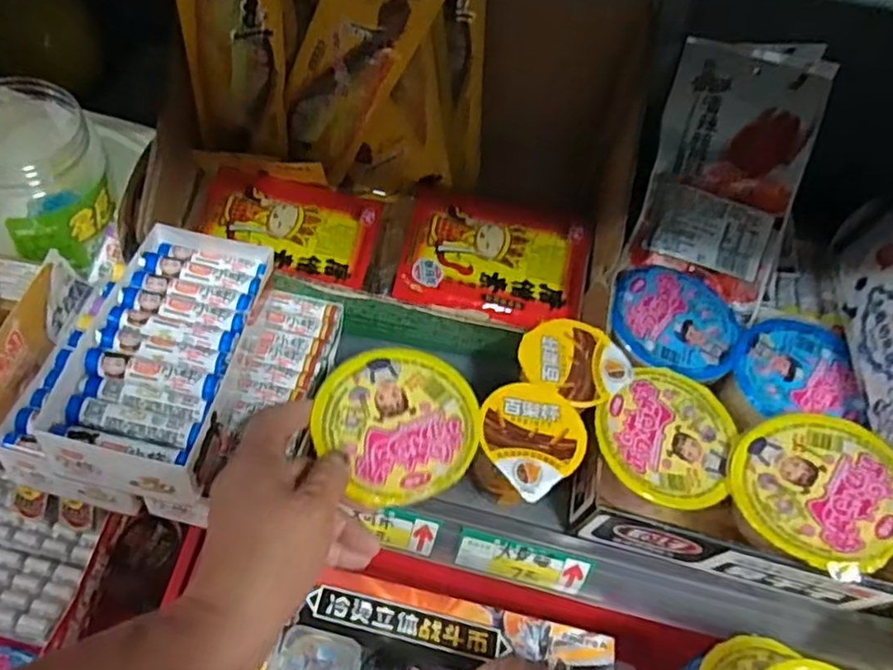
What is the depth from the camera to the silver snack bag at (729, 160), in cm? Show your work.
Edge pixels: (820, 45), (734, 310)
Actual size across the line of sight ~ 20.8 cm
Size in the image = sqrt((820 - 734)**2 + (310 - 45)**2) = 279 px
Focal length ~ 660 px
Distance from the camera = focal length * actual size / size in the image = 660 * 20.8 / 279 = 49.2 cm
